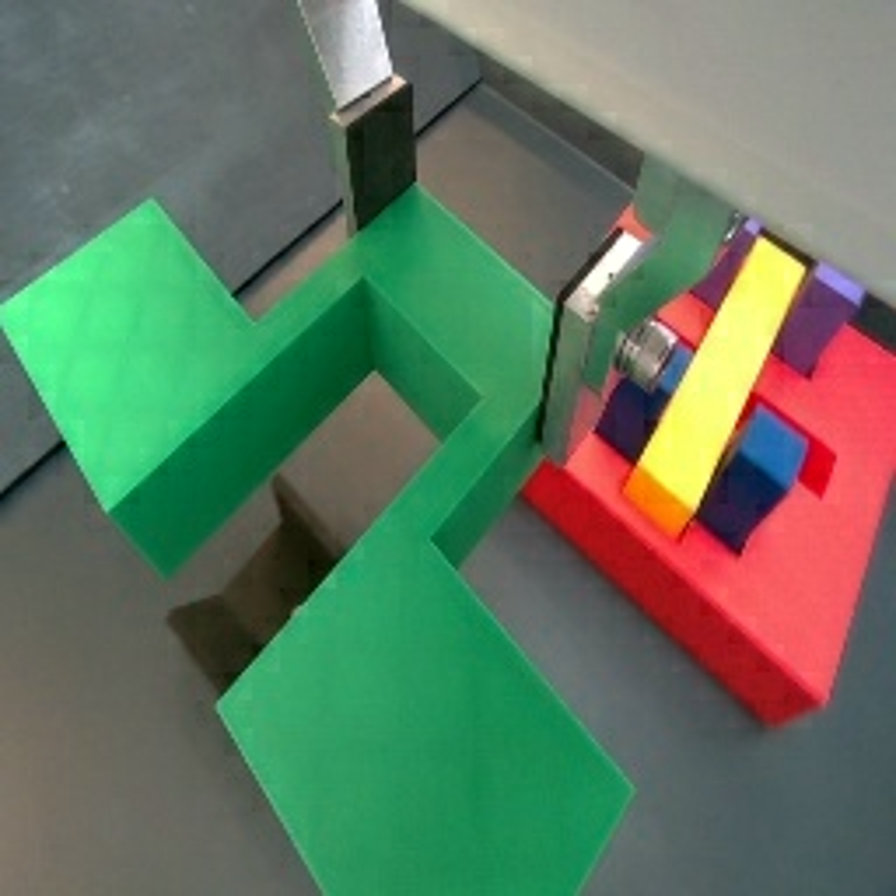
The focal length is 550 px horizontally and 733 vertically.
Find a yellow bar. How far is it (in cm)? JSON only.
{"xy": [670, 481], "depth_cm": 31.3}
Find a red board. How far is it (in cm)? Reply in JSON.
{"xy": [771, 621], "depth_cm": 31.1}
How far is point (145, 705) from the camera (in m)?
0.319
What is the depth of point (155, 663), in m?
0.329
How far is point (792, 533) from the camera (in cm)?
33.7
